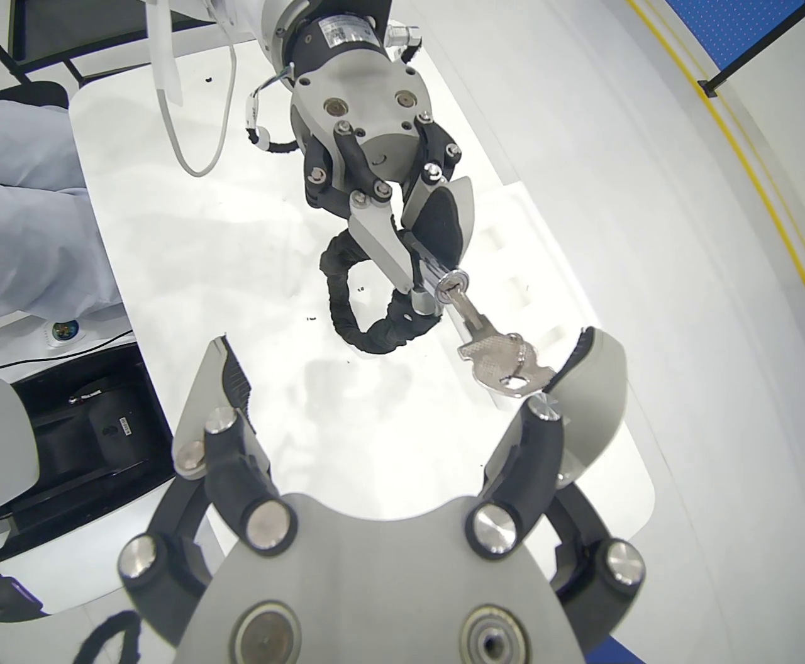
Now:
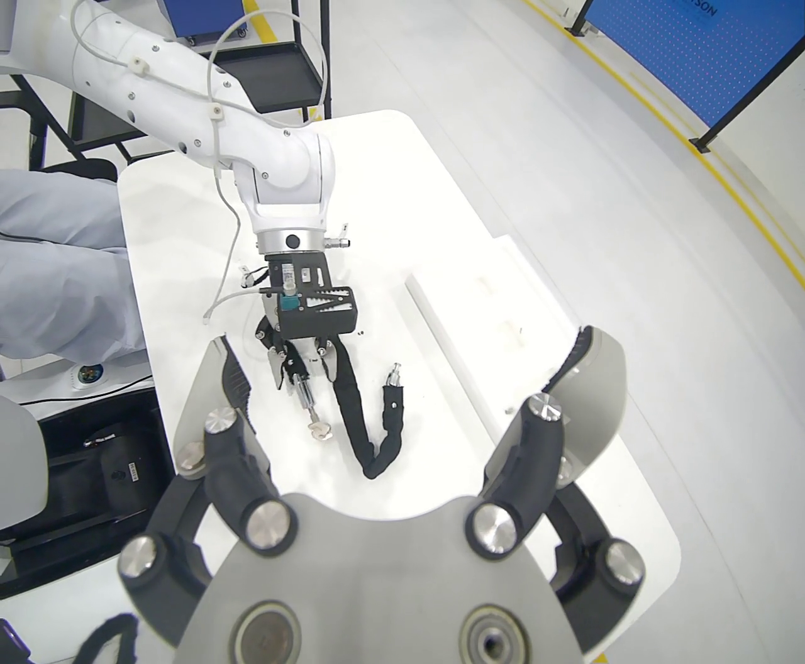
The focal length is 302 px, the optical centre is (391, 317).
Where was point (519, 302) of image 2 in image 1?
[527, 259]
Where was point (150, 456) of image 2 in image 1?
[141, 409]
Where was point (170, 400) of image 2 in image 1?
[159, 364]
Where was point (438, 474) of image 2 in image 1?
[439, 430]
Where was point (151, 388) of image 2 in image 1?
[133, 343]
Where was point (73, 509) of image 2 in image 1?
[67, 465]
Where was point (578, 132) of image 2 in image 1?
[587, 63]
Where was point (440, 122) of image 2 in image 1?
[437, 38]
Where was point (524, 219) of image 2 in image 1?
[523, 159]
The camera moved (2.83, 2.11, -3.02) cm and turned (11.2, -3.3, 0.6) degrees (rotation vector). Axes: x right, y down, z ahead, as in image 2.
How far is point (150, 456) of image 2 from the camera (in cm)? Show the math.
Same point in image 1: (141, 409)
Lens distortion: too large to triangulate
Depth ~ 65.8 cm
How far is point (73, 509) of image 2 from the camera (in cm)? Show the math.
Same point in image 1: (67, 465)
Lens distortion: too large to triangulate
Depth ~ 55.5 cm
